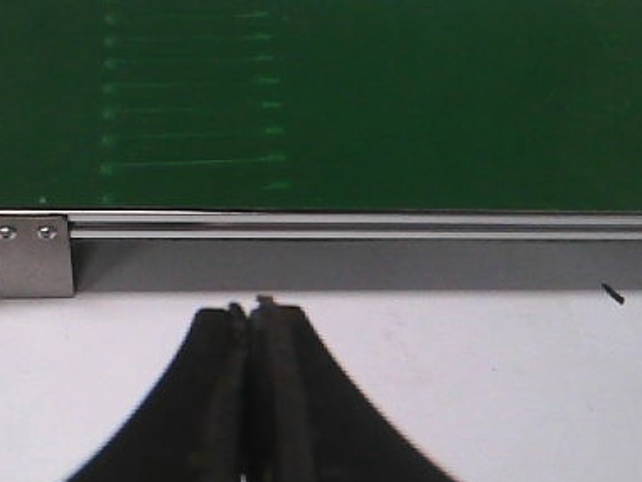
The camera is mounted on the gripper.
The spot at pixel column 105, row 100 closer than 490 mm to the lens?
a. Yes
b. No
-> a.
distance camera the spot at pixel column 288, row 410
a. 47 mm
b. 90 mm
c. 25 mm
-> b.
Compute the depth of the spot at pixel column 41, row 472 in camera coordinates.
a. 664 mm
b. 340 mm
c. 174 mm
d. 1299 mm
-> b.
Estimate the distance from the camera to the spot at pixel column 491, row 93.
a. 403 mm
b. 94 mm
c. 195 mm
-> a.
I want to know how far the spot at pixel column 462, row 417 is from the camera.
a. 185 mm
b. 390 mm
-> b.
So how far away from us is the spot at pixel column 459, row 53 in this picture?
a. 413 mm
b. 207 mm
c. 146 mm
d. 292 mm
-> a.
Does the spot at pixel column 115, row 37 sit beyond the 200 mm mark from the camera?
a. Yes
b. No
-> a.
